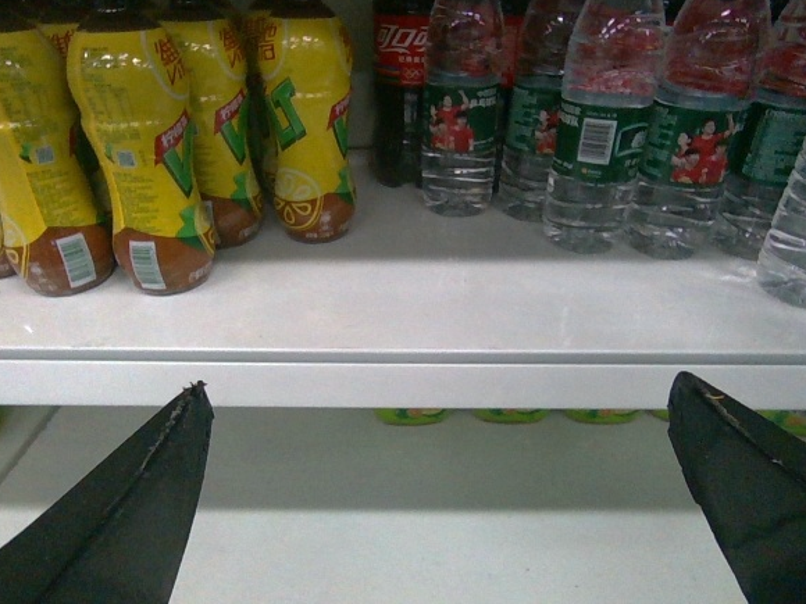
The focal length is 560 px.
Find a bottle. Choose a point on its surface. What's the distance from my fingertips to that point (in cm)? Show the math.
Where the fingertips would meet: at (432, 410), depth ≈ 10.0 cm
Bottle: at (128, 77), depth ≈ 30.7 cm
Ahead = object depth − fingertip depth = 30.7 − 10.0 = 20.7 cm
Right of the fingertips ≈ -14.9 cm
Down from the fingertips ≈ -13.7 cm
Distance = √(ahead² + right² + down²) = √(20.7² + (-14.9)² + (-13.7)²) = 29.0 cm
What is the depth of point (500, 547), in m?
0.494
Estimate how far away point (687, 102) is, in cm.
37.2
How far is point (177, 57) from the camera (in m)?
0.331
